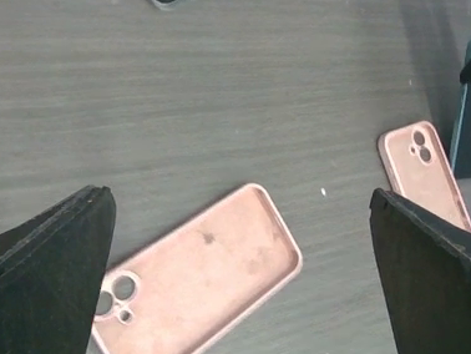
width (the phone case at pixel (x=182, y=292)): 3.3 in
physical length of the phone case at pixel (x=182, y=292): 6.5 in
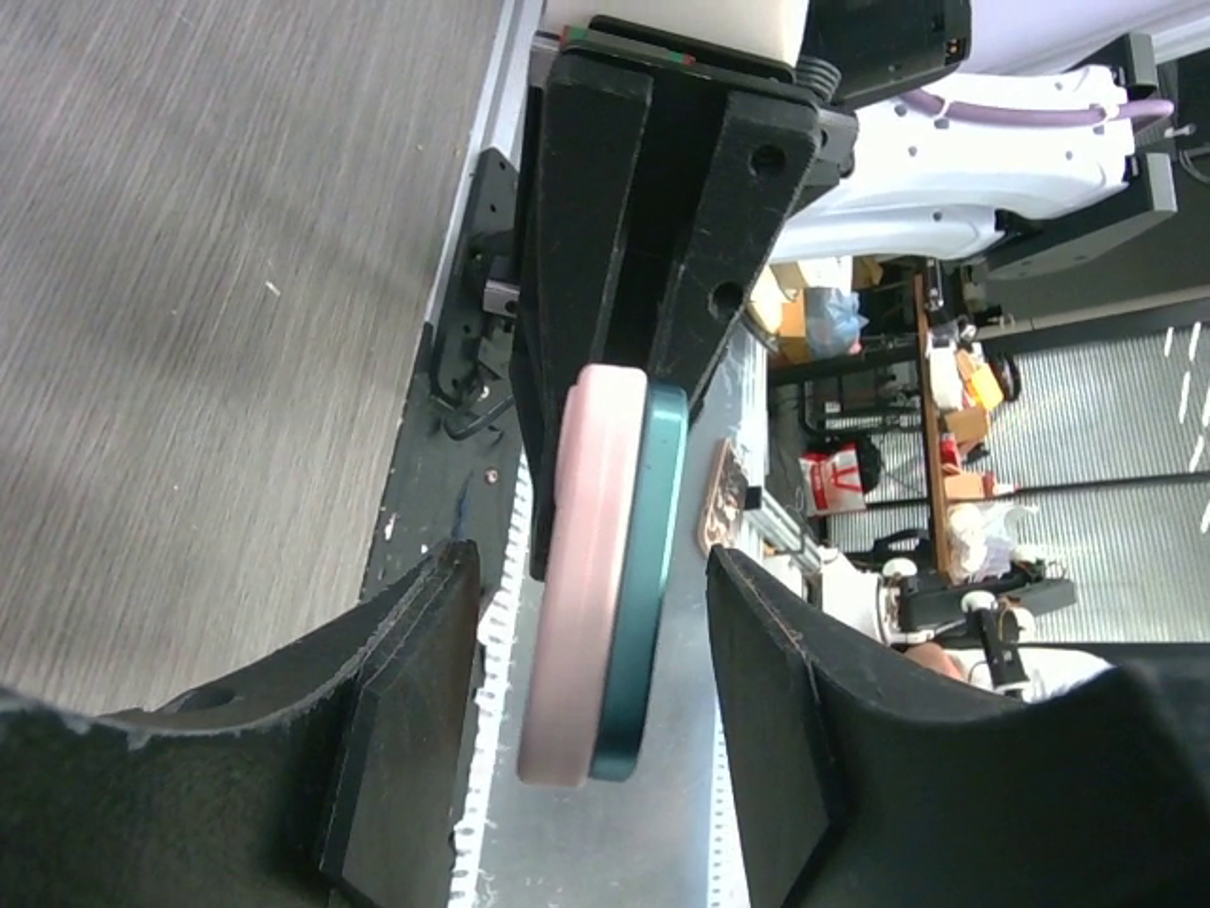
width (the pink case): 0.5 in
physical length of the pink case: 2.7 in
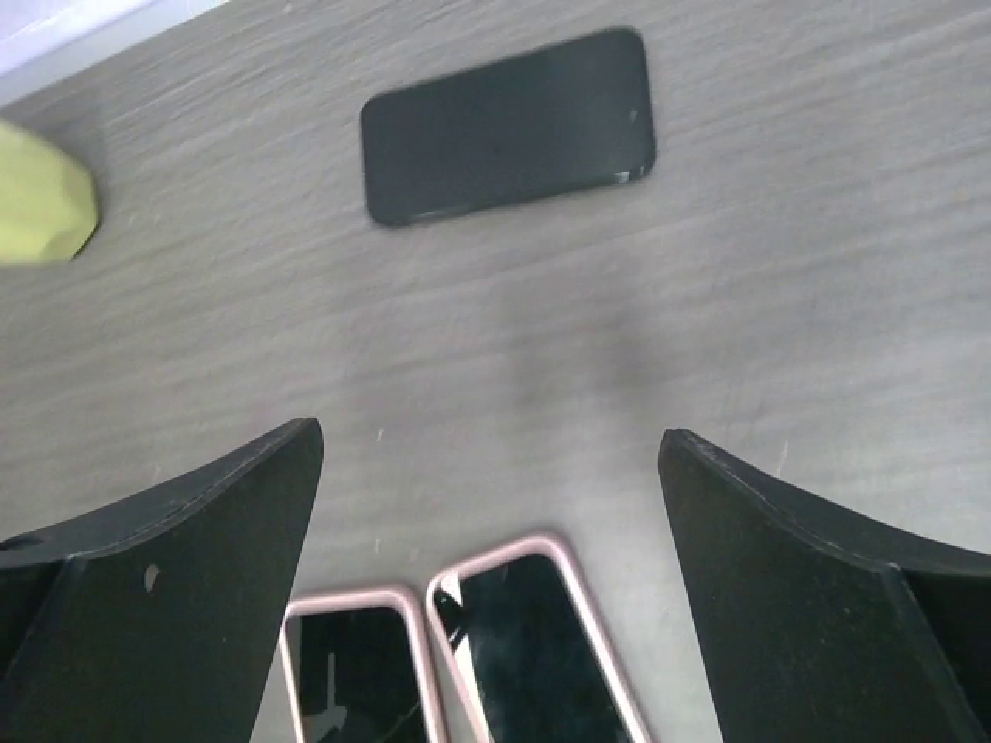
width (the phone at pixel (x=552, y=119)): 2.8 in
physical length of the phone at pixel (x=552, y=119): 5.7 in
